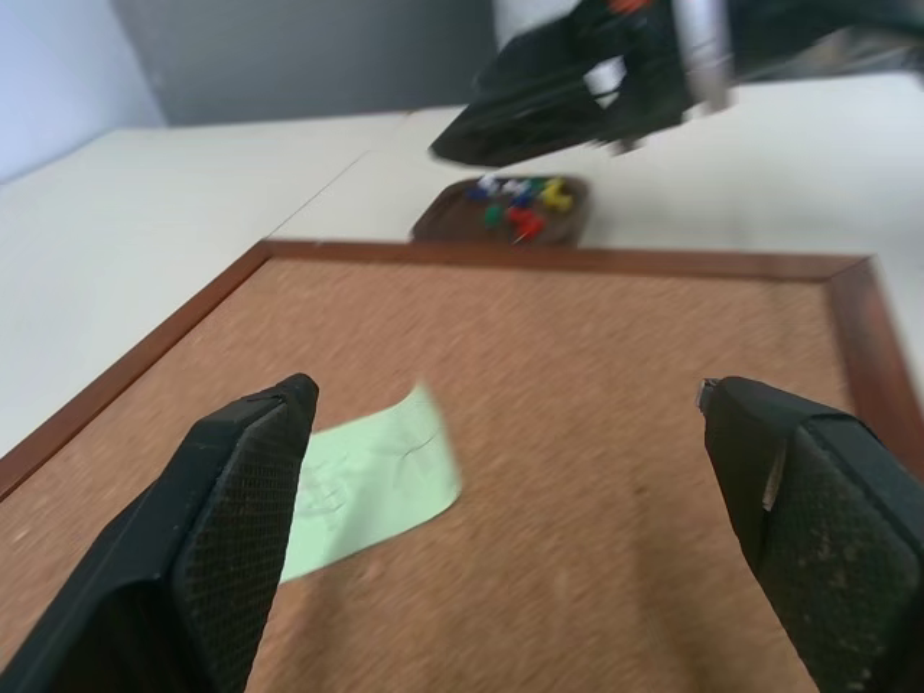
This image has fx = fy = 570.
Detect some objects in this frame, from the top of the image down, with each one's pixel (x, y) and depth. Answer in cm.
1. colorful push pin: [488, 184], 33.4 cm
2. colorful push pin: [513, 186], 32.5 cm
3. colorful push pin: [553, 197], 30.7 cm
4. colorful push pin: [524, 199], 31.0 cm
5. brown tray: [452, 215], 30.8 cm
6. colorful push pin: [493, 215], 29.9 cm
7. colorful push pin: [517, 215], 29.5 cm
8. colorful push pin: [532, 228], 28.3 cm
9. green sticky note: [367, 481], 17.0 cm
10. brown cork board: [588, 545], 14.3 cm

